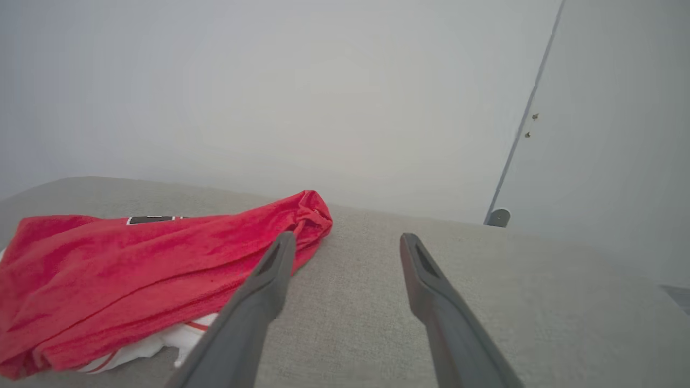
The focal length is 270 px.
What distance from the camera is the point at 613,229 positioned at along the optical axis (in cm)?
59.0

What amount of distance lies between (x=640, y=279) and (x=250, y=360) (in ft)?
1.606

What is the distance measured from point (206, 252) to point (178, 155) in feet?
1.822

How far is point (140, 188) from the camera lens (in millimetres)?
476

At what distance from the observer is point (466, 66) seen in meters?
0.456

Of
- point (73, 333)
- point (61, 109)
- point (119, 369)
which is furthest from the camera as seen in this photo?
point (61, 109)

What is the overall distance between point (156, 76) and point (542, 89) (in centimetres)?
78.2

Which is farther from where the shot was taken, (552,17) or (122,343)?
(552,17)

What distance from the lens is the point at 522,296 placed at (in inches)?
11.20

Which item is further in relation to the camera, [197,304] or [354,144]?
[354,144]

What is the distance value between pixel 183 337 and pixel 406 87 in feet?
1.591

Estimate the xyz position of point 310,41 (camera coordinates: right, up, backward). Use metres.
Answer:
(-0.060, 0.275, -0.480)

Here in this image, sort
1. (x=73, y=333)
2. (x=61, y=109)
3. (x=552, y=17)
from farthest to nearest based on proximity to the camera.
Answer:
(x=61, y=109) > (x=552, y=17) > (x=73, y=333)

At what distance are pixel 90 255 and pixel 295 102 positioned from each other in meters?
0.422

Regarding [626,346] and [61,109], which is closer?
[626,346]

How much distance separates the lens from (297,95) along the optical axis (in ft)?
1.761

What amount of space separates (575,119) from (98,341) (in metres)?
0.729

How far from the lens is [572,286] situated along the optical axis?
0.996ft

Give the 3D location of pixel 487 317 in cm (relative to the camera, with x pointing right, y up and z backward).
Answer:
(14.0, -12.2, -25.9)

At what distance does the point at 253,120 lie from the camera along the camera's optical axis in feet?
1.914

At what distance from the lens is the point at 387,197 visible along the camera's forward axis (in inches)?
24.28

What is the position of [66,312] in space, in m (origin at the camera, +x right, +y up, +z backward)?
(-0.190, -0.082, -0.172)

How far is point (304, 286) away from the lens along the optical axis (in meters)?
0.278
